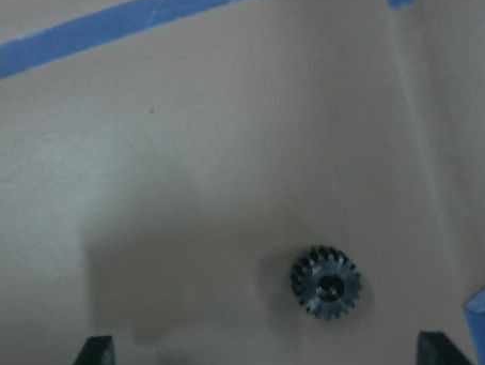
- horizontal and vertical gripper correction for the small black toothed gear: right 2.1 cm, then up 2.0 cm
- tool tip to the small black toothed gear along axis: 0.7 cm
